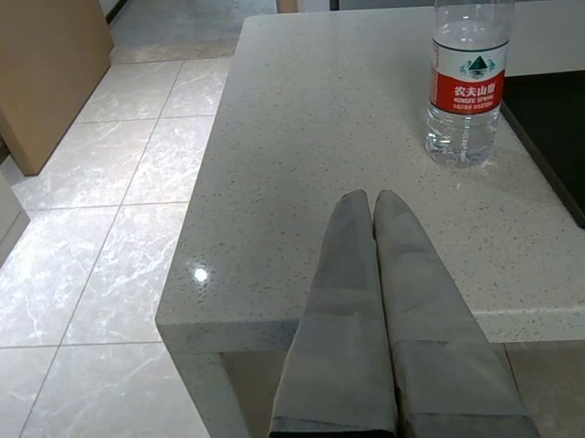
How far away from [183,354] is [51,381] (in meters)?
1.16

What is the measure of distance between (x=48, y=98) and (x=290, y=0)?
3.763 feet

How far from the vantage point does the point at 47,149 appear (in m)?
2.24

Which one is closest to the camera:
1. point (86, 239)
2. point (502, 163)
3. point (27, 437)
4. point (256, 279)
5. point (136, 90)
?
point (256, 279)

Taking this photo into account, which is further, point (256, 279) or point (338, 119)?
point (338, 119)

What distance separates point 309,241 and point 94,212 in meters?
1.65

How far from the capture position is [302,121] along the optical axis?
0.61m

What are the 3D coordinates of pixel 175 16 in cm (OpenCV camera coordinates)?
(-77.4, -134.6, 348.5)

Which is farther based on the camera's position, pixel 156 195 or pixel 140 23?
pixel 140 23

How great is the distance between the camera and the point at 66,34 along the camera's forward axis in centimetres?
248.5

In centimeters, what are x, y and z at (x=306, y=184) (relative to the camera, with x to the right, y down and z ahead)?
(1.4, -3.5, 51.3)

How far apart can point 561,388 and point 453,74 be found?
1.00 meters

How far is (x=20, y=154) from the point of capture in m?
2.08

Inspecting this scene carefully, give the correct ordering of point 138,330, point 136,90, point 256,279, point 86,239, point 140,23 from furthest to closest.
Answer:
point 140,23 > point 136,90 > point 86,239 > point 138,330 > point 256,279

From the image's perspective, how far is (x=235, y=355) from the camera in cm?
42.3

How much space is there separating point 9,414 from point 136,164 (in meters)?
1.11

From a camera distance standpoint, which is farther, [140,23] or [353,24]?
[140,23]

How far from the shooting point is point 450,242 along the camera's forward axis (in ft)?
1.42

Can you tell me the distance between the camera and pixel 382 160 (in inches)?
20.93

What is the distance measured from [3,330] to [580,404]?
5.116 feet

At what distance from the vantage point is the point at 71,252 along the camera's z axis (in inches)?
69.52

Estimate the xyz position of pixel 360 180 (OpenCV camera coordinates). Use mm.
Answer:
(67, -38, 507)

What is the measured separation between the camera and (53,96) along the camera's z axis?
233.1 cm
